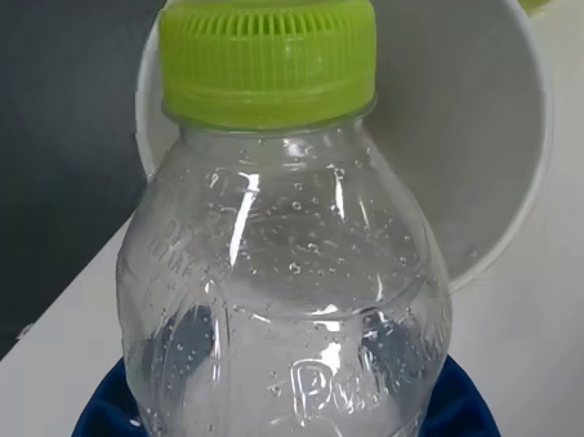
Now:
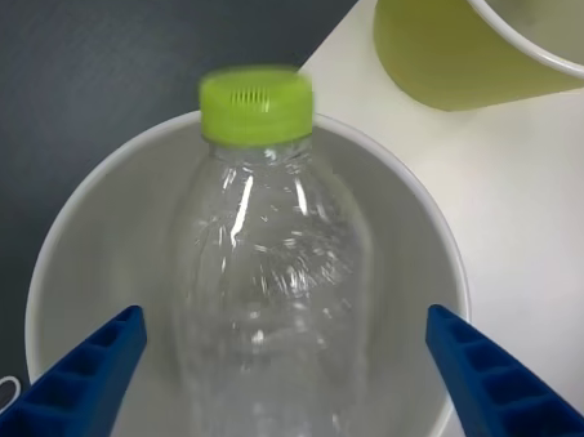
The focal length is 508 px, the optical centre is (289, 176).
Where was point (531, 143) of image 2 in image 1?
[579, 49]
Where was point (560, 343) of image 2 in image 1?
out of view
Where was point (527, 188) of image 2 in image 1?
[575, 92]
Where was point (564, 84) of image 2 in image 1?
out of view
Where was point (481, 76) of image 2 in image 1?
out of view
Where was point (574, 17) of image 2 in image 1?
out of view
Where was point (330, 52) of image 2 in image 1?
out of view
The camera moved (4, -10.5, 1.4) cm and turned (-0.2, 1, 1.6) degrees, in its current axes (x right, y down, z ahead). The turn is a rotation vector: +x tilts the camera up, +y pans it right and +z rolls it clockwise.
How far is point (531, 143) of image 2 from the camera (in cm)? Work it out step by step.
Same point in image 1: (579, 49)
Lens distortion: small
With the camera's turn undone = (579, 49) rotated by (0.2, -1, -1.6) degrees = (564, 40)
Parallax in y = 40 - 143 = -103 px
Pixels from centre = 40 - 176 = -136 px
Depth = (focal length · move down - pixels from centre · move ahead) / parallax = (508 · (-10.5) - (-136) · 1.4) / (-103) = (-5334 - (-190.4)) / (-103) = -5143.6 / (-103) = 49.9 cm
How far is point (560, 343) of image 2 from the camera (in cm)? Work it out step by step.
Same point in image 1: out of view, so can't triangulate
Depth ≈ 48.3 cm
